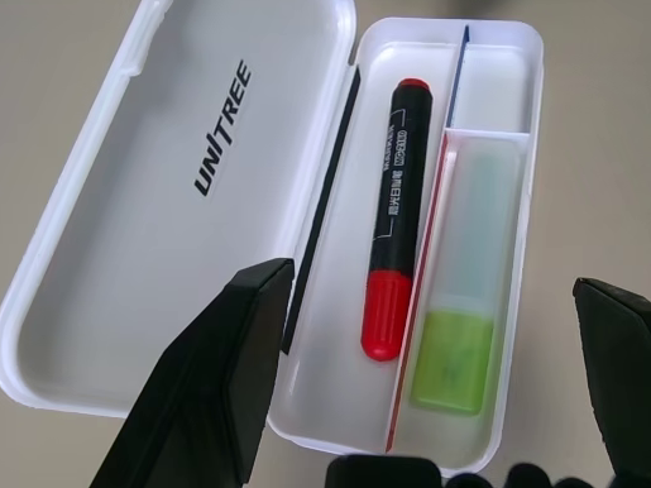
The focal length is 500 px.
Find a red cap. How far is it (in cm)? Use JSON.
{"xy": [388, 297], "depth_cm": 19.4}
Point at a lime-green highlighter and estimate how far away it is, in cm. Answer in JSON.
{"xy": [464, 316], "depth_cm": 18.9}
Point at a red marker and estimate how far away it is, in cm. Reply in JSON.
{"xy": [393, 237], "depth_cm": 20.1}
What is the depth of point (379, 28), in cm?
23.9
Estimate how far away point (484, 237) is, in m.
0.20
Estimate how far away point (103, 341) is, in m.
0.14
